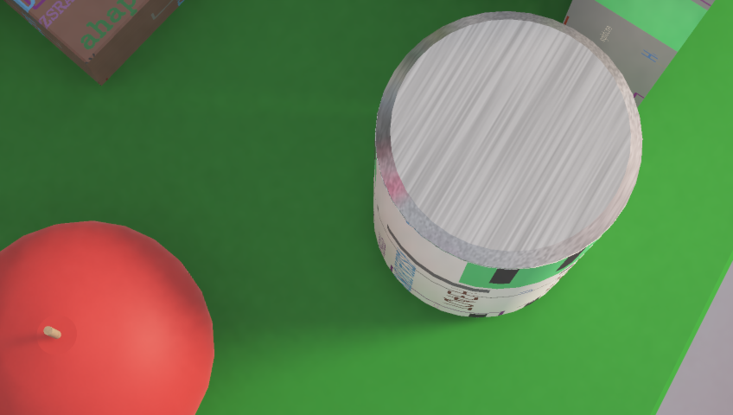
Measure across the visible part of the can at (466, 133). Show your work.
Real span: about 7.2 cm
Edge pixels: (397, 67), (588, 249)
Span in pixels = sqrt((588 - 397)^2 + (249 - 67)^2) = 264 px
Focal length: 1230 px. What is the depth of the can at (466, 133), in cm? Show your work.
Distance from the camera = focal length * real span / span in pixels = 1230 * 7.2 / 264 = 33.5 cm
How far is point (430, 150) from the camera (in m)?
0.34
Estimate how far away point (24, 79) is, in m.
0.46
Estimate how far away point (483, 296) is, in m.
0.38
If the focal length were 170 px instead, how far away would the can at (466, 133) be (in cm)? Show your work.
Distance from the camera = focal length * real span / span in pixels = 170 * 7.2 / 264 = 4.6 cm
